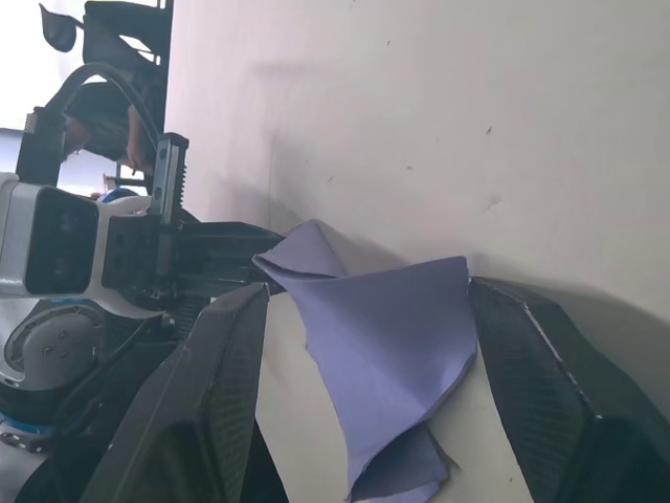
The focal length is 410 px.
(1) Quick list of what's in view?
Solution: Dark gripper fingers, a folded purple sheet-like piece, another robot arm, a pale surface
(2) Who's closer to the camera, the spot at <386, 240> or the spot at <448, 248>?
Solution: the spot at <448, 248>
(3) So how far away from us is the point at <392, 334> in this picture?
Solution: 11.0 cm
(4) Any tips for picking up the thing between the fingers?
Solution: It looks thin and flexible, so pinch it gently and lift slowly to avoid creasing or tearing it.
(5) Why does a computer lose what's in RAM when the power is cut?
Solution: Ordinary RAM is volatile, so it needs constant power to hold its data.
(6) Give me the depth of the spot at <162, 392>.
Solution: 6.0 cm
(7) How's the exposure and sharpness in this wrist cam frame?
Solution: It's a bit hazy and soft, with the top left corner blown out by bright light.
